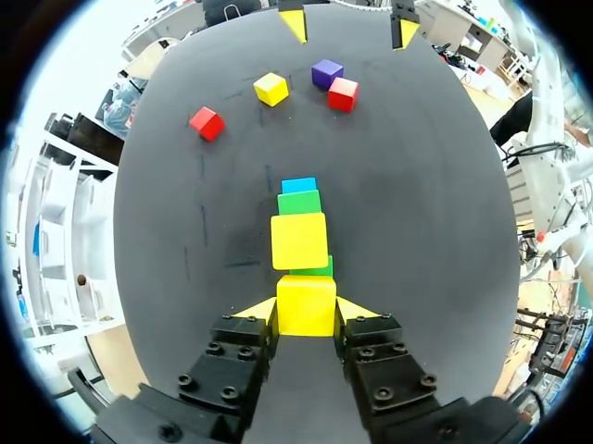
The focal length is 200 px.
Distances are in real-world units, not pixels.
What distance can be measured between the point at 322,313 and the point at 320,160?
161mm

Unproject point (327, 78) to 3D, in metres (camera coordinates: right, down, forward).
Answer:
(0.028, -0.188, 0.194)

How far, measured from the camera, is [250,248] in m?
0.20

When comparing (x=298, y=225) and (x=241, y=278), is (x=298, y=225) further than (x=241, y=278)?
No

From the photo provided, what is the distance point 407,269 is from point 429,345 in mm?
111

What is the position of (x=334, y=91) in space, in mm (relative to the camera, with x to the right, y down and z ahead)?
(34, -155, 183)

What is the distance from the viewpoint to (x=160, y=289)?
0.651 feet

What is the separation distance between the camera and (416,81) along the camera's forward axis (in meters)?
0.21

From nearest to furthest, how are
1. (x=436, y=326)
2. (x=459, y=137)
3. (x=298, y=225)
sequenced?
1. (x=298, y=225)
2. (x=436, y=326)
3. (x=459, y=137)

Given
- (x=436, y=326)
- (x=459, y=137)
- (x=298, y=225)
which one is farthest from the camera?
(x=459, y=137)

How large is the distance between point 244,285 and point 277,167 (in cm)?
13.2

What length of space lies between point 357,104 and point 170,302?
35.4 cm

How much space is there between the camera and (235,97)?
22.5cm

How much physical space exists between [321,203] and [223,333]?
6.13 inches

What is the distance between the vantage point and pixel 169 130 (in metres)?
0.23

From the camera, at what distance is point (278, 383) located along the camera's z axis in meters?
0.18

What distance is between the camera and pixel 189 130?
0.22 meters

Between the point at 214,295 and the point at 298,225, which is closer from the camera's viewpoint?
the point at 298,225

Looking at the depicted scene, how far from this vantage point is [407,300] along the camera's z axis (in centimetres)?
18.1

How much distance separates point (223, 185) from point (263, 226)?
0.07m

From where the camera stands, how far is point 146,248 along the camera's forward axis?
0.21 meters

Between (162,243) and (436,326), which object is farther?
(162,243)

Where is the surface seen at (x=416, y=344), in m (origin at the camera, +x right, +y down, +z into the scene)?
(0.132, 0.141, 0.173)
